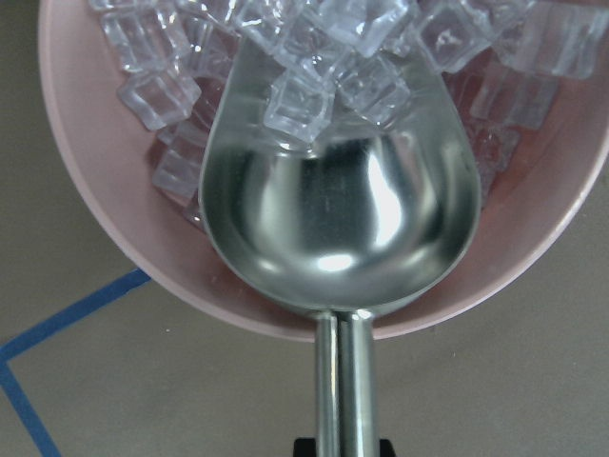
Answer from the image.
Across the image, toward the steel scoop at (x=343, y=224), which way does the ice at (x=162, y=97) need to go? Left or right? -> right
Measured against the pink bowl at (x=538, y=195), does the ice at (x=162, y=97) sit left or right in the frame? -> left
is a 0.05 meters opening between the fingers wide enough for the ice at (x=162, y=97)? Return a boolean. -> true
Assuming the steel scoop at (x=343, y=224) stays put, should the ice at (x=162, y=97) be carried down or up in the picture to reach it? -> down
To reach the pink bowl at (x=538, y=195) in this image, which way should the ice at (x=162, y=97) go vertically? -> down
